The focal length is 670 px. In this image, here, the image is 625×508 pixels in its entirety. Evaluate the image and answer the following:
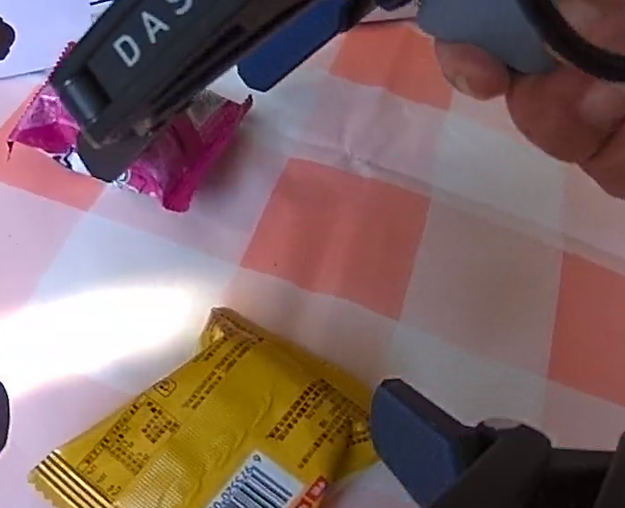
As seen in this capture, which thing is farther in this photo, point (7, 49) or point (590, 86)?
point (7, 49)

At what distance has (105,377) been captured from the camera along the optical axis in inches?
7.47

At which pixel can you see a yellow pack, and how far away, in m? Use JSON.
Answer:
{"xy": [209, 454], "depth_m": 0.164}

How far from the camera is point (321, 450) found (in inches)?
6.68

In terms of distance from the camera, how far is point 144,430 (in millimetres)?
165

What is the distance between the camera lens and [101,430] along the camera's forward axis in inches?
6.45

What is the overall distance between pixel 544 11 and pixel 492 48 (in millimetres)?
47

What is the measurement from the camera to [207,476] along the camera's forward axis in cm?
16.1

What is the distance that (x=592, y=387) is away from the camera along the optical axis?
21.6cm

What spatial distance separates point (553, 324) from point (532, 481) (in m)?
0.15

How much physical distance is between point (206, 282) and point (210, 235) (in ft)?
0.06

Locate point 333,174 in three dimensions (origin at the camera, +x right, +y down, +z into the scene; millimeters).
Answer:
(8, -29, 251)

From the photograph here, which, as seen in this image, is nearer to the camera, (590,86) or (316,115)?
(590,86)

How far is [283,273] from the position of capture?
0.726ft

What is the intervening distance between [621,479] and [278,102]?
21.8 cm

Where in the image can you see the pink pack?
(164, 157)

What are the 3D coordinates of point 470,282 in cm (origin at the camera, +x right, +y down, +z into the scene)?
(5.6, 1.0, 23.2)

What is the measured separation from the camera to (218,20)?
0.11 metres

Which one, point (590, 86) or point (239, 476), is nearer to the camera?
point (590, 86)
